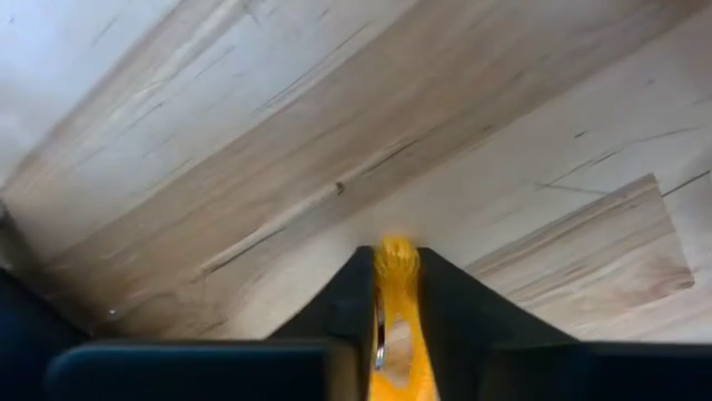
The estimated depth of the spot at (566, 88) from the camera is 3.2 inches.
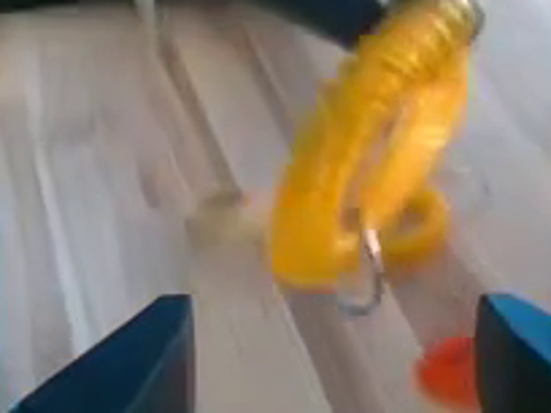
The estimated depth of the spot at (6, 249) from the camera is 15.2 inches.
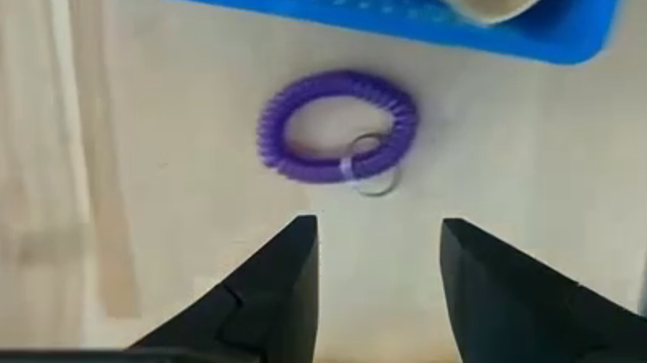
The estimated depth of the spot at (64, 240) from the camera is 8.7 inches.
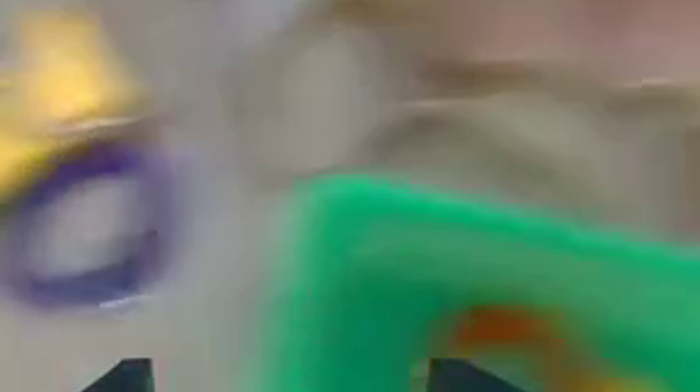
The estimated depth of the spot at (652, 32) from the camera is 9.9 inches.
